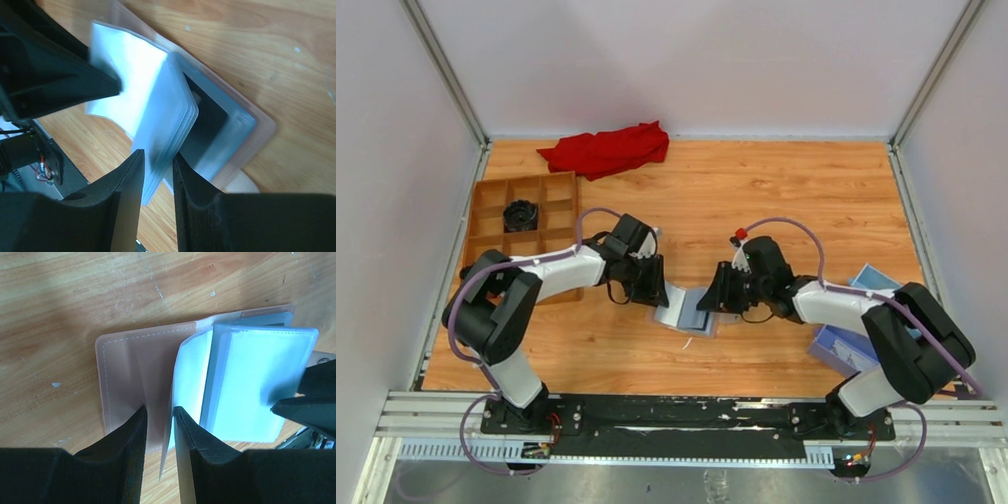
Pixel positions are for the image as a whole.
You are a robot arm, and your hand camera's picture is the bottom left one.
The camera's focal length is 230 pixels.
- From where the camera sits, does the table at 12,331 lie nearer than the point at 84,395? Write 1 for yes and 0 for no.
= 1
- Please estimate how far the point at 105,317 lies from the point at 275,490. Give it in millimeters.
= 104
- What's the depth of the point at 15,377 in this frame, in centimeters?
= 10.3
